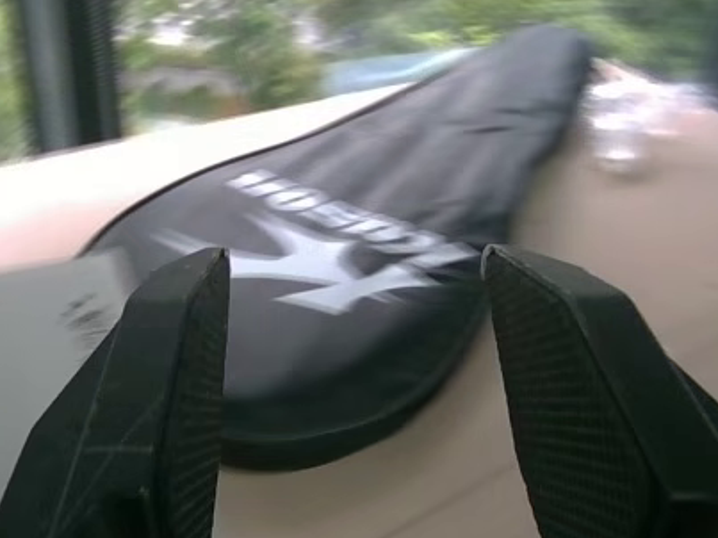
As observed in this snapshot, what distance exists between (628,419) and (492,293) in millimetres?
37

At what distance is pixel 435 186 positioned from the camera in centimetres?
48.2

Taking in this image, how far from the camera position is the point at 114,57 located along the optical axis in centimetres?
77.0

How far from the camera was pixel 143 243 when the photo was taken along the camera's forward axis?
40.4 cm

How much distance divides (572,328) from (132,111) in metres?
0.99

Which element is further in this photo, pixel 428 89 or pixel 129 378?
pixel 428 89

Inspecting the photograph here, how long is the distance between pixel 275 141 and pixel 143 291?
1.536 feet

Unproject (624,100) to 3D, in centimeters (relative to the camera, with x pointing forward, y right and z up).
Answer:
(66.1, 24.4, 15.7)

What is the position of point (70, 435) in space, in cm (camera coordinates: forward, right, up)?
(6.3, -2.7, -1.5)

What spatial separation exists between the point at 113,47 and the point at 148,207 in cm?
42.6

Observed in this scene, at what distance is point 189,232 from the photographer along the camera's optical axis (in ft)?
1.36

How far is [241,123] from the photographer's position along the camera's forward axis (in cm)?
56.2

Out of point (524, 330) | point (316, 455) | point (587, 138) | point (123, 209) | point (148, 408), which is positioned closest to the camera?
point (148, 408)

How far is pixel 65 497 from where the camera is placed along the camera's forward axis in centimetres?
5.8

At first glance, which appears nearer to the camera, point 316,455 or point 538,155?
point 316,455

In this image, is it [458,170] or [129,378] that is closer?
[129,378]

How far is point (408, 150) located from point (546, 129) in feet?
0.41

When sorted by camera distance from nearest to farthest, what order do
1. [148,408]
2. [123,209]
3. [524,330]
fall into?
1. [148,408]
2. [524,330]
3. [123,209]

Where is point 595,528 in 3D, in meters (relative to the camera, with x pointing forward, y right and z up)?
(0.073, 0.023, -0.026)

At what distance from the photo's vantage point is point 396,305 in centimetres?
38.5

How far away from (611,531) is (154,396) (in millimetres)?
45

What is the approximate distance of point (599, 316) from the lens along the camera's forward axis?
0.254ft

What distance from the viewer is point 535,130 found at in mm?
562
